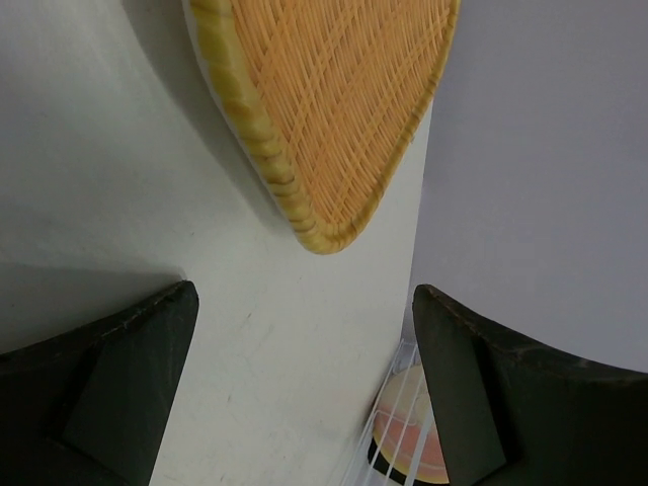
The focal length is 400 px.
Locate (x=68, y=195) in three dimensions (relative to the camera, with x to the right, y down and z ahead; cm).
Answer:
(-6.2, -1.3, 9.8)

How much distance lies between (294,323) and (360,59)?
0.527 ft

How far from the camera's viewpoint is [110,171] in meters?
0.11

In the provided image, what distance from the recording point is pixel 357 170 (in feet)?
0.71

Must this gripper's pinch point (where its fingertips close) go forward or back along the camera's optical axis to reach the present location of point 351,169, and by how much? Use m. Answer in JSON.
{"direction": "forward", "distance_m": 0.062}

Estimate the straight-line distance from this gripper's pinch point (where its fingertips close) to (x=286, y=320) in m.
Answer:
0.10

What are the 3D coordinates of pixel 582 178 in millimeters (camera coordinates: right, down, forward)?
(274, -70, 405)

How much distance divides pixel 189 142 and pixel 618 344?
2.119 ft

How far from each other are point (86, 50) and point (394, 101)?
0.552 feet

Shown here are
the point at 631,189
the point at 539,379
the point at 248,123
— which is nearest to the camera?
the point at 539,379

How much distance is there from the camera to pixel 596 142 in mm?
371

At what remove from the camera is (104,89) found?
98 millimetres

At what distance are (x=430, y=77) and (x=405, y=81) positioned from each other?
0.04 meters

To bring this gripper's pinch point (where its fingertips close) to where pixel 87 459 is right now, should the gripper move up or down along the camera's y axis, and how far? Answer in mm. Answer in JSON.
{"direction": "down", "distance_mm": 28}

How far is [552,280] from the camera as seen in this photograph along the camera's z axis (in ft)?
1.73

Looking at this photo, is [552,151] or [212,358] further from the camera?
[552,151]

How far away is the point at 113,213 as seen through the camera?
112mm

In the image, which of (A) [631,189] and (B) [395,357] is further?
(B) [395,357]

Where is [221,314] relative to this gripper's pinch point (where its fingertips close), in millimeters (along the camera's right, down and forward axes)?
(-38, 14, 30)

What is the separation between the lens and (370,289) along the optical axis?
410 millimetres

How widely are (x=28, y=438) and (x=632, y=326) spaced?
64.3 centimetres

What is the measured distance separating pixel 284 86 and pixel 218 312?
98 millimetres

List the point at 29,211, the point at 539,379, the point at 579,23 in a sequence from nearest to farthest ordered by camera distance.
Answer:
the point at 539,379
the point at 29,211
the point at 579,23

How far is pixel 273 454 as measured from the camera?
0.31 m

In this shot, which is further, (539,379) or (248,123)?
(248,123)

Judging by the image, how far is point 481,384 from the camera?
87mm

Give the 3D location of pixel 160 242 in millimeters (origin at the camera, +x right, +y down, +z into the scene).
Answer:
(-52, -1, 132)
